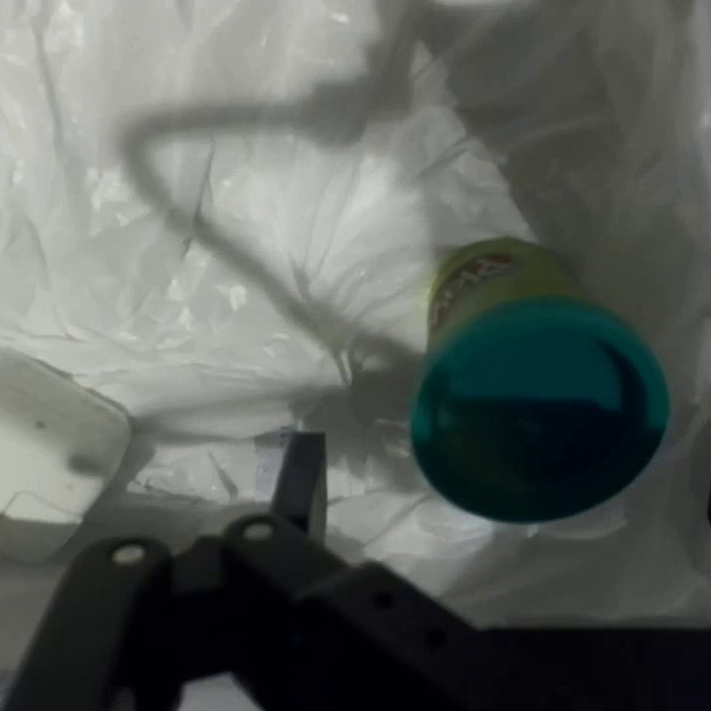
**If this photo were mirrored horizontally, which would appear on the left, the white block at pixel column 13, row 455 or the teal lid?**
the teal lid

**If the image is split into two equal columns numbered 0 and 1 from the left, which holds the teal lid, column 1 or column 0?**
column 1

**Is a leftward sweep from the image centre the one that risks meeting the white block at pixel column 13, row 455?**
yes

